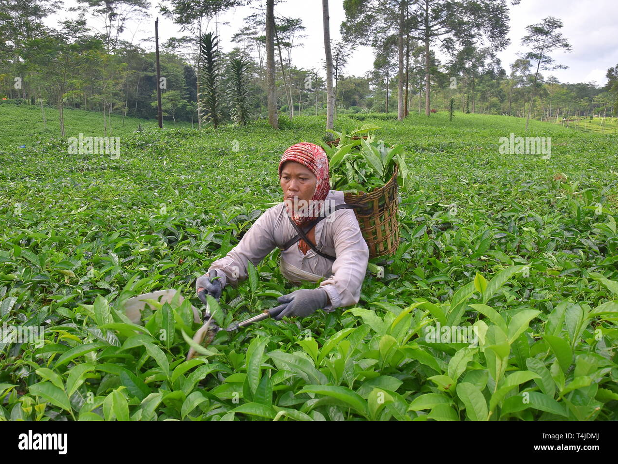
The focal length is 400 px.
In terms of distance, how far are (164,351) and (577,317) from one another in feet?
5.10

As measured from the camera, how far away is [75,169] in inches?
243

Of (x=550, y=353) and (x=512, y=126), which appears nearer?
(x=550, y=353)

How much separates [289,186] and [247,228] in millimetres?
1173

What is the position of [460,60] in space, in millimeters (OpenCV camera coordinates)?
(8250, -9316, 21648)

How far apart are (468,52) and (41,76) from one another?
1957cm

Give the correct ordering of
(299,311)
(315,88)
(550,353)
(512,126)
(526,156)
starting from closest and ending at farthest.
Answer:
1. (550,353)
2. (299,311)
3. (526,156)
4. (512,126)
5. (315,88)

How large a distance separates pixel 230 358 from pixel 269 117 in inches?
509

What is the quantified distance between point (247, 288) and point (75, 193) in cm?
336

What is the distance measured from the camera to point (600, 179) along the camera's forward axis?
193 inches

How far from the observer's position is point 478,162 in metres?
6.75

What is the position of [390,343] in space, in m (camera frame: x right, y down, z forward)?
(0.27, 0.37, 1.33)

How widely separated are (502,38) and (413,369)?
21959mm

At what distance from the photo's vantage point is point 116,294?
2.36 meters

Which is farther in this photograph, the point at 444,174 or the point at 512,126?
the point at 512,126

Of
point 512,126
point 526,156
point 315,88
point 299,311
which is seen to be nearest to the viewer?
point 299,311

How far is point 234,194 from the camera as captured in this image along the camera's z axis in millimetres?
4265

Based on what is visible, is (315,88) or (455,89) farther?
(455,89)

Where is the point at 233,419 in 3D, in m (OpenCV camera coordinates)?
(-0.23, 0.56, 1.20)

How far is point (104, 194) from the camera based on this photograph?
4.56m

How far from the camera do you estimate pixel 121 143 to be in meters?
9.37

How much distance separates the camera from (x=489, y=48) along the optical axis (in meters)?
20.4

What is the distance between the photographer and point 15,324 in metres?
2.12
